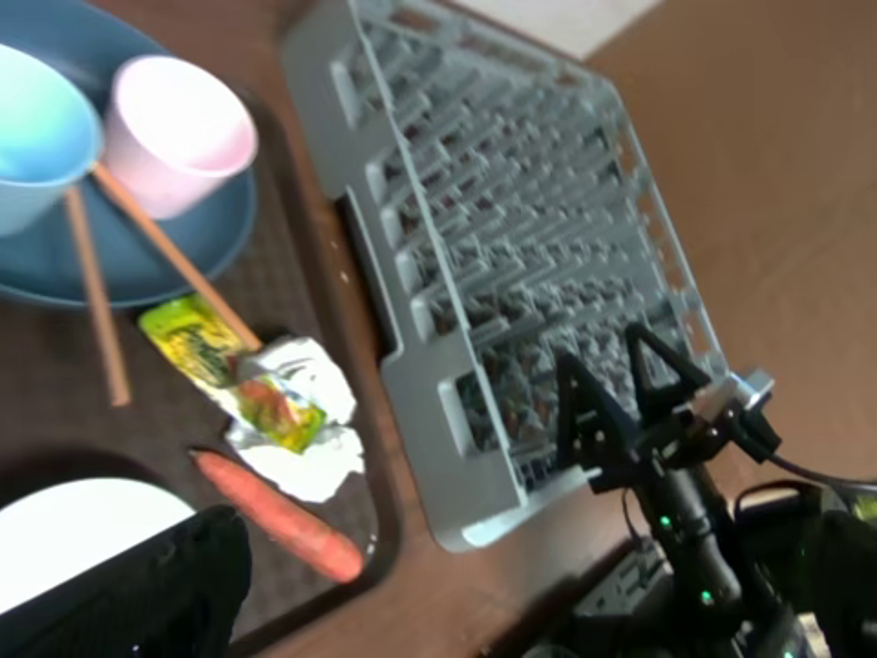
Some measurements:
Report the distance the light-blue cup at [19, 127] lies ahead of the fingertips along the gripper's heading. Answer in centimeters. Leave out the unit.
26
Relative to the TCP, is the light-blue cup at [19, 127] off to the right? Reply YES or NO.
NO
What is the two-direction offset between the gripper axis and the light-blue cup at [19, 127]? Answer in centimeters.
27 to the left; 3 up
